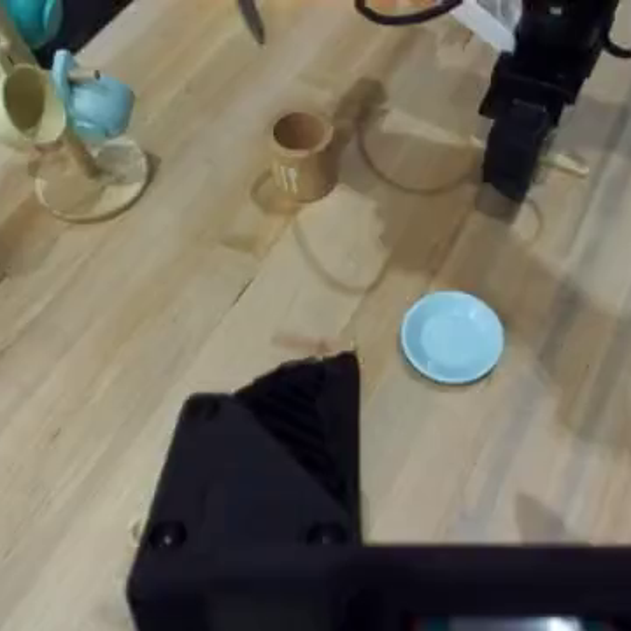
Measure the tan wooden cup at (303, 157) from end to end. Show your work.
Actual size ≈ 7.4 cm
Endpoints: (303, 113), (303, 200)
Apparent size = 200 − 113 = 87 px
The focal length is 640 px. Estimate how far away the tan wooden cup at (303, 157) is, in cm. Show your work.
Distance from the camera = focal length × actual size / apparent size = 640 × 7.4 / 87 = 54.4 cm
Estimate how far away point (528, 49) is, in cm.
46.0
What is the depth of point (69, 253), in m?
0.55
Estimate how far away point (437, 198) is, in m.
0.57
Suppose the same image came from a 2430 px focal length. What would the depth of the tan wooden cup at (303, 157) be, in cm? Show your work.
Distance from the camera = focal length × actual size / apparent size = 2430 × 7.4 / 87 = 206.7 cm
